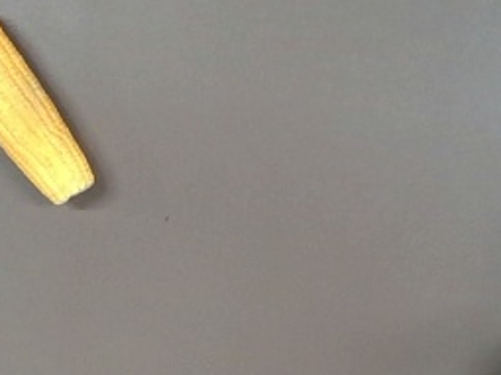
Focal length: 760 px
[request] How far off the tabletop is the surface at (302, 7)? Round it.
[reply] Its height is 0 inches.
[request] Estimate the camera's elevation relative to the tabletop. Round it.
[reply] The camera is at 23 inches.
